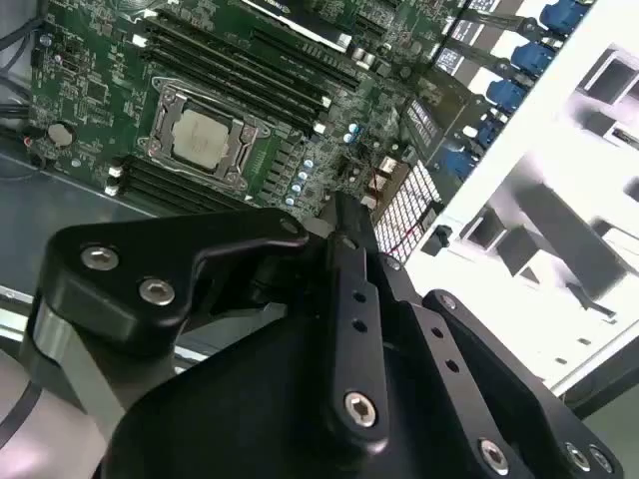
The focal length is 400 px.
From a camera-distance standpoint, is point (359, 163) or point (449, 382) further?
point (359, 163)

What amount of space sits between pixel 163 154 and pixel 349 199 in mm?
246

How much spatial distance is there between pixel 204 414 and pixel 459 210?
17.4 cm

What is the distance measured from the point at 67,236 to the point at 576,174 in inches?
16.04

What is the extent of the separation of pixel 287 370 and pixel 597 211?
41.4 centimetres

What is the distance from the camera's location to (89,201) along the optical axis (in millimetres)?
356

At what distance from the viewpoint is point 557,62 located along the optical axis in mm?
164

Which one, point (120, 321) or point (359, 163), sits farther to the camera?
point (359, 163)

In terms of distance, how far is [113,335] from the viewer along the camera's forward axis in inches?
2.66

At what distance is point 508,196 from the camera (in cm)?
37.6

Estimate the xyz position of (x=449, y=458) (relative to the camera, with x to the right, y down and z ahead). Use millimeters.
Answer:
(22, 37, 66)

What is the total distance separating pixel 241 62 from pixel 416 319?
0.913 feet

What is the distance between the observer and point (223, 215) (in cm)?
10.3

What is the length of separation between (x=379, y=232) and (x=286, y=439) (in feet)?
0.880

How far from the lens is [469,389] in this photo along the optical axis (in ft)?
0.256

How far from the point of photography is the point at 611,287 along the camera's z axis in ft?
0.840

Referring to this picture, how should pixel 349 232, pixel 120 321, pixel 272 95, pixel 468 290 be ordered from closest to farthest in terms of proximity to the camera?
pixel 120 321, pixel 349 232, pixel 272 95, pixel 468 290

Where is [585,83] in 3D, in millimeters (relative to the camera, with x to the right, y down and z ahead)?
(196, -113, 286)

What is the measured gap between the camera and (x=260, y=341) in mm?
78

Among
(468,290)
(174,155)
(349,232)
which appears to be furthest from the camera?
(468,290)

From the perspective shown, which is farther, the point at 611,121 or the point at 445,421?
the point at 611,121

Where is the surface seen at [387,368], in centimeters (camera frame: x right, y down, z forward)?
(1.5, 2.9, 8.7)

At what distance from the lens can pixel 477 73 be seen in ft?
0.728
